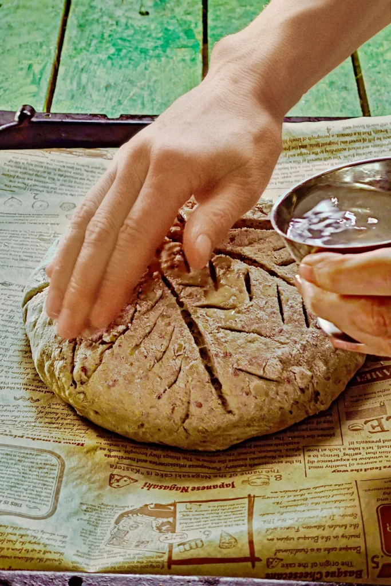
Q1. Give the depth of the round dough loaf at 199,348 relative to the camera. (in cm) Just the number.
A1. 55.9

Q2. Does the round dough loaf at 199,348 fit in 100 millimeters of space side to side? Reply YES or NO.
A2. NO.

